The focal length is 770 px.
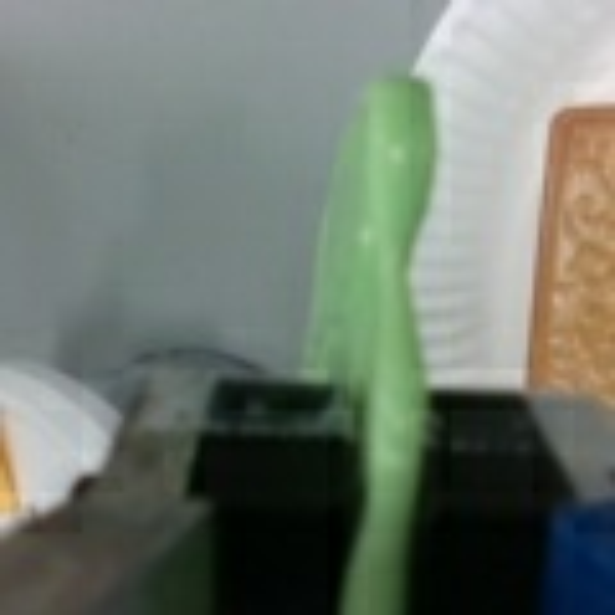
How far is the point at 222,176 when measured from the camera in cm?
31.1

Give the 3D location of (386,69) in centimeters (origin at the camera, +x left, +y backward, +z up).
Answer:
(-1.8, -26.3, 8.9)

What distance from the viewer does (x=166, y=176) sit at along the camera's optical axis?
0.33 m

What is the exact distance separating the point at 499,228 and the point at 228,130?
4.98 inches

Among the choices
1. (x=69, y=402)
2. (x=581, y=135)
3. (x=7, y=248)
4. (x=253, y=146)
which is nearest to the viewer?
(x=581, y=135)

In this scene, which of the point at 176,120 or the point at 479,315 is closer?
the point at 479,315

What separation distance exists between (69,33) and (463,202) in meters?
0.22

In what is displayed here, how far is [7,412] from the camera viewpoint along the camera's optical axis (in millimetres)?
263

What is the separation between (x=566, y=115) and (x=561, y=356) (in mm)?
63

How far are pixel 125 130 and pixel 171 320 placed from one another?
85mm

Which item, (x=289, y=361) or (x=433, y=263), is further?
(x=289, y=361)

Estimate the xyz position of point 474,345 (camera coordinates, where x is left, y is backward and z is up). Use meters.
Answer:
(-0.044, -0.241, -0.004)

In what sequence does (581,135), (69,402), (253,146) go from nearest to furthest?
(581,135) < (69,402) < (253,146)

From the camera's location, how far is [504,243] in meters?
0.23

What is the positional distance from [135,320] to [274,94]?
0.398ft

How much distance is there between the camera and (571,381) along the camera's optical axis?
21.0cm

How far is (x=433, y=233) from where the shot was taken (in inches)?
9.35

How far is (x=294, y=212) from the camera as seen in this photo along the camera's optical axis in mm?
293

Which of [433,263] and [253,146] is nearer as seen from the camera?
[433,263]

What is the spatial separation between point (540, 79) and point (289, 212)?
0.11m

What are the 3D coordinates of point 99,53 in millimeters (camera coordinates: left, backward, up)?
(102, -344, 122)

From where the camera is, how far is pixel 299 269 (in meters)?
0.29

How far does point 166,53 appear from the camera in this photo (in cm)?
32.1
